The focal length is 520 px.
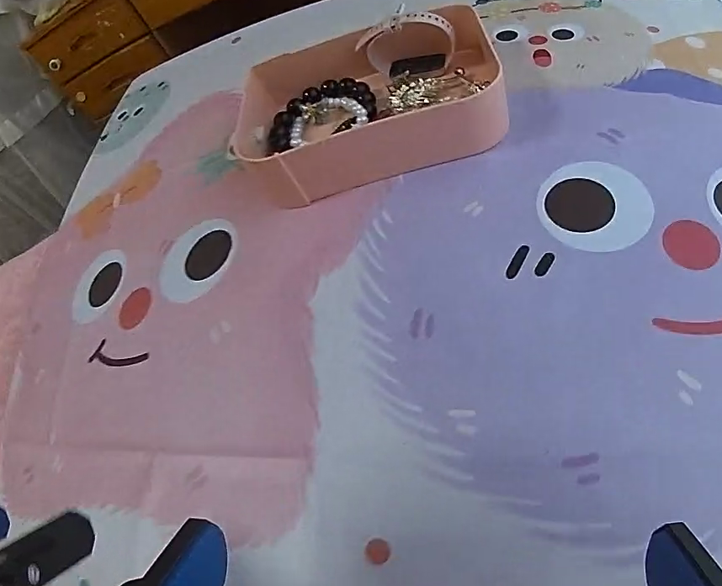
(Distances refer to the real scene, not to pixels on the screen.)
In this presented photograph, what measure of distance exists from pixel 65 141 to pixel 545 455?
1512 millimetres

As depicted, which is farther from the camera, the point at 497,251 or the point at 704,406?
the point at 497,251

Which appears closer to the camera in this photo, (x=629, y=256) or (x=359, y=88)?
(x=629, y=256)

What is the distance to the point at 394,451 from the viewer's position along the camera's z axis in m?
0.240

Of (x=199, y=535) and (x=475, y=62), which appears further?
(x=475, y=62)

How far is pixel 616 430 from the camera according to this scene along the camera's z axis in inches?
8.10

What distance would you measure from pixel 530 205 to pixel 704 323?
118 mm

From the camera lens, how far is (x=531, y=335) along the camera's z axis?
244 millimetres

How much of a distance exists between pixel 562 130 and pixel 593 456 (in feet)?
0.684

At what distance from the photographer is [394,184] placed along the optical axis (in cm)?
32.7

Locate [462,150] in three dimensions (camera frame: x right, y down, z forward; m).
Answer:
(0.061, -0.091, 0.313)

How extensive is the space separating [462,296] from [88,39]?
1.216 m

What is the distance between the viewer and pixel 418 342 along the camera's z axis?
0.866 feet

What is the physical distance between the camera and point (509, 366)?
0.787ft

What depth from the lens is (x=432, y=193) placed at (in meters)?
0.312

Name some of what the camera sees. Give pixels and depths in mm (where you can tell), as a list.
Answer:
- pink tray (406, 146): 309 mm
- pale pink watch strap (411, 24): 357 mm
- white pearl bracelet (331, 114)

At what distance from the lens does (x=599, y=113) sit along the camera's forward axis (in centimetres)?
30.4

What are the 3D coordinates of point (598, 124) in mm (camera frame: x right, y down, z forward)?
(148, -116, 299)
